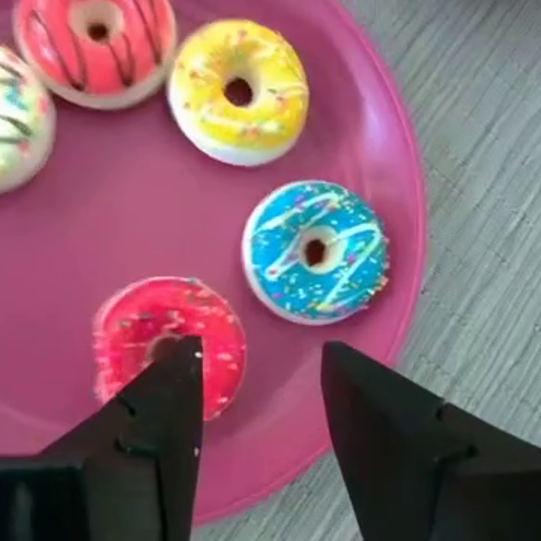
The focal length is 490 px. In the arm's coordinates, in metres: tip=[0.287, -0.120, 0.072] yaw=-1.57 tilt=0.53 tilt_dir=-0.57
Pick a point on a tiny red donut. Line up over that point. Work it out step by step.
Tiny red donut: pixel (163, 308)
Where the gripper would land: (186, 342)
Gap right in the picture ≈ -0.012 m
Gap up in the picture ≈ 0.013 m
Picture right, in the arm's axes = (cos(yaw), sin(yaw)) = (cos(-1.57), sin(-1.57)) = (0.001, -1.000)
Picture up, in the arm's axes = (-sin(yaw), cos(yaw)) = (1.000, 0.001)
Move = gap right × picture right + gap up × picture up = -0.012 × (0.001, -1.000) + 0.013 × (1.000, 0.001) = (0.013, 0.012) m
New position = tip + move = (0.287, -0.120) + (0.013, 0.012) = (0.300, -0.108) m
Length of the move = √(0.013² + 0.012²) = 0.018 m
Lined up before the move (within 0.02 m)? 0.018 < 0.02, so yes
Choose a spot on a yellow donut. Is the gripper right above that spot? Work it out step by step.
Yellow donut: pixel (236, 50)
Where the gripper would land: (186, 342)
Gap right in the picture ≈ 0.013 m
Gap up in the picture ≈ 0.108 m
Picture right, in the arm's axes = (cos(yaw), sin(yaw)) = (cos(-1.57), sin(-1.57)) = (0.001, -1.000)
Picture up, in the arm's axes = (-sin(yaw), cos(yaw)) = (1.000, 0.001)
Move = gap right × picture right + gap up × picture up = 0.013 × (0.001, -1.000) + 0.108 × (1.000, 0.001) = (0.108, -0.013) m
New position = tip + move = (0.287, -0.120) + (0.108, -0.013) = (0.395, -0.133) m
Length of the move = √(0.108² + (-0.013)²) = 0.109 m
Lined up (within 0.02 m)? 0.109 ≥ 0.02, so no
